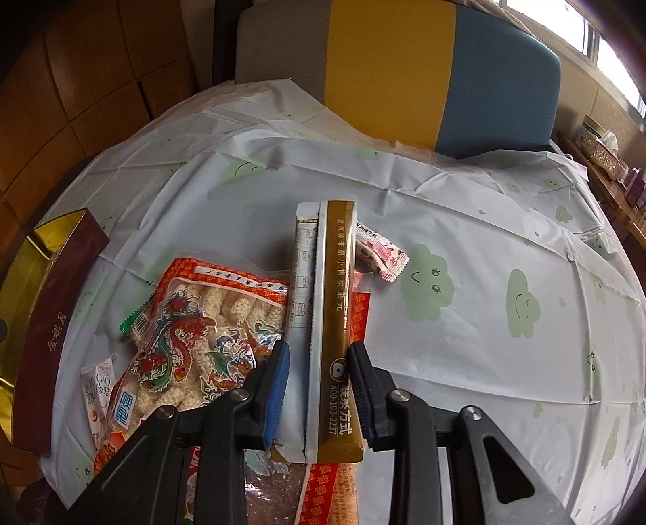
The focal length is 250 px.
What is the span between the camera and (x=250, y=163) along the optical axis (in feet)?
0.832

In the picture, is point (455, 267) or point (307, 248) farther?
point (455, 267)

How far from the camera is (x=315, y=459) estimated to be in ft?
0.297

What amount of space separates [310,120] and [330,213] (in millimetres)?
551

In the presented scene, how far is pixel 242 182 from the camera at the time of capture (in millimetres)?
236

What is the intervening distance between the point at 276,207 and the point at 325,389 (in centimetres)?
16.5

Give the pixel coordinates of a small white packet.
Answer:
(99,388)

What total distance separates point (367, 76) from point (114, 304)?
80.8cm

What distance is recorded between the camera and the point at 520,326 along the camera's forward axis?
5.95 inches

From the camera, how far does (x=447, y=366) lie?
143 mm

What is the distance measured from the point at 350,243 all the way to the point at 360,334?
0.169 ft

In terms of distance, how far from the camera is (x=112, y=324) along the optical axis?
0.155 meters

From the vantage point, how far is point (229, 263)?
0.186 meters

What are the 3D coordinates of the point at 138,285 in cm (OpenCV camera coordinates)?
(-15.4, 0.3, 17.4)

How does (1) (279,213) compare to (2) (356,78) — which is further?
(2) (356,78)

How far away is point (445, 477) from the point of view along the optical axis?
4.63 inches

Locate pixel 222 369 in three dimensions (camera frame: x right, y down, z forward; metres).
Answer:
(-0.047, 0.044, 0.113)
